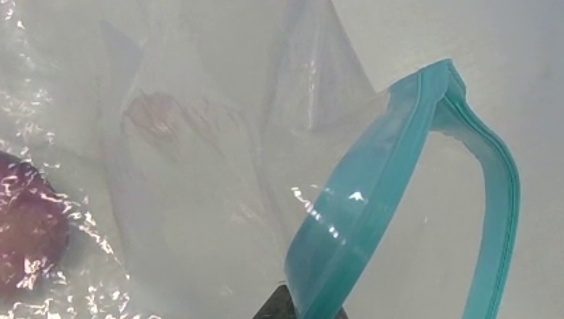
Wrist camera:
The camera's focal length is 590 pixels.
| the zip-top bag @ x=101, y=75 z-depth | 32.9 cm |
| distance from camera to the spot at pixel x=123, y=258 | 31.3 cm |
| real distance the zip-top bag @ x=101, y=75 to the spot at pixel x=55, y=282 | 11.1 cm |
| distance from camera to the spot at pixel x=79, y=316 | 30.2 cm |
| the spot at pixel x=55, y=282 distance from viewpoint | 30.2 cm |
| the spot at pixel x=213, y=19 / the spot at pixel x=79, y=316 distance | 17.8 cm |
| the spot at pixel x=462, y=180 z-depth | 36.5 cm |
